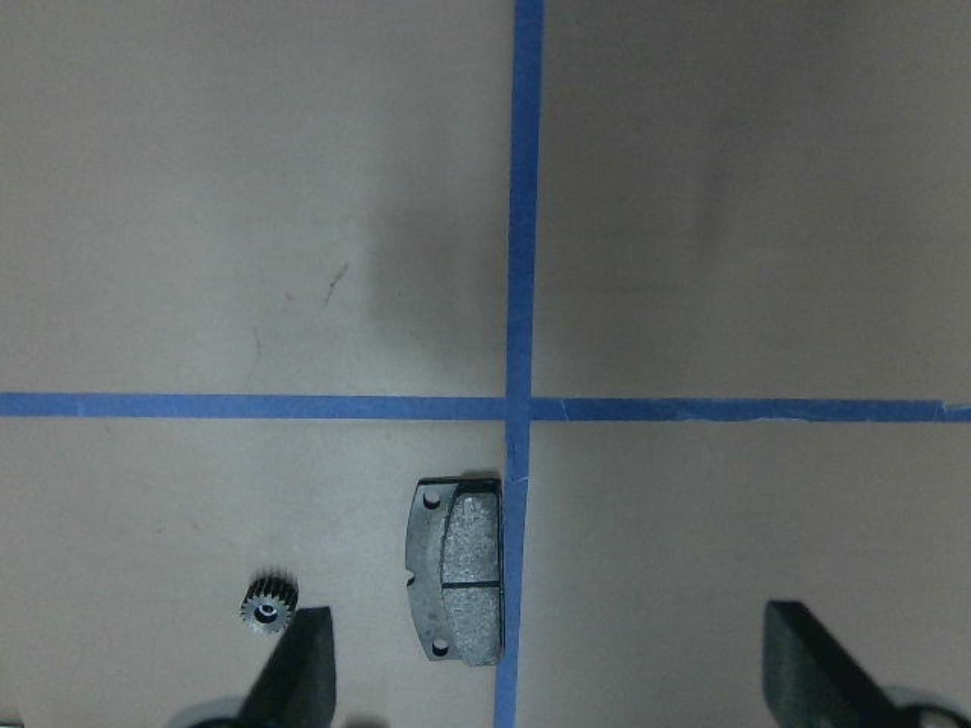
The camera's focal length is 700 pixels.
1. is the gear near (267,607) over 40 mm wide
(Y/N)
N
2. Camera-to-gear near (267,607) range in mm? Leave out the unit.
304
